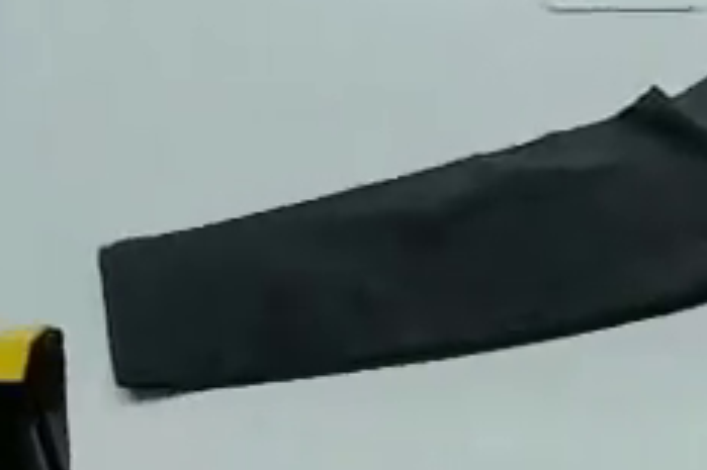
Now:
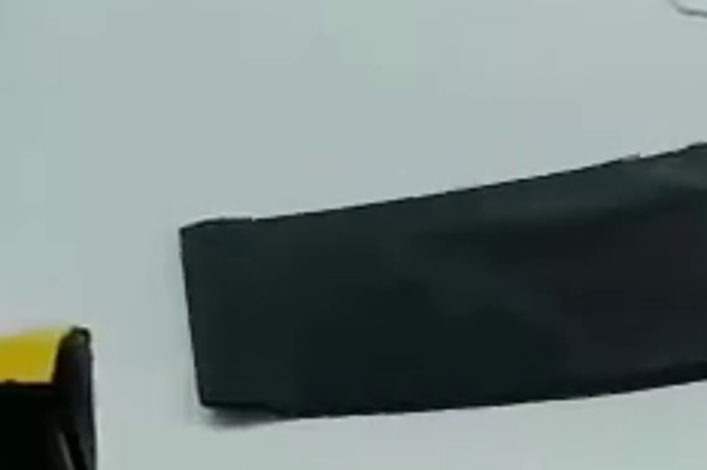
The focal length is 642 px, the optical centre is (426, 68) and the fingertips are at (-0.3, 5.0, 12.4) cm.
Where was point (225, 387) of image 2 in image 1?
[138, 370]
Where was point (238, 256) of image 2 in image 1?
[147, 266]
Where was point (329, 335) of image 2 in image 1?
[222, 322]
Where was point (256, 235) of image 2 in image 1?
[161, 247]
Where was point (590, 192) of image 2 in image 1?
[445, 186]
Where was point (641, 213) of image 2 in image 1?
[492, 200]
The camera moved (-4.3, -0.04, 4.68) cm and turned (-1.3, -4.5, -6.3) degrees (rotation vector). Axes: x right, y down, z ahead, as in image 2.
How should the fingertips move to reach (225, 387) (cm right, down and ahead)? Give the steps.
In image 1: (138, 370)
Lens distortion: too large to triangulate
Estimated depth ≈ 18.1 cm
Right of the camera ≈ -6.5 cm
Down from the camera ≈ 10.3 cm
Offset = (right, down, depth) − fingertips = (-6.5, 10.3, 18.1) − (-0.3, 5.0, 12.4) = (-6.2, 5.3, 5.7) cm
If I closed now, would that point be between the fingertips? no
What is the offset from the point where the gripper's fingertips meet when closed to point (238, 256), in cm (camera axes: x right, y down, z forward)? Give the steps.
In image 1: (147, 266)
Lens distortion: too large to triangulate
Estimated depth ≈ 22.9 cm
Right of the camera ≈ -7.2 cm
Down from the camera ≈ 7.2 cm
Offset = (right, down, depth) − fingertips = (-7.2, 7.2, 22.9) − (-0.3, 5.0, 12.4) = (-6.9, 2.2, 10.5) cm
If I closed now, would that point be between the fingertips? no
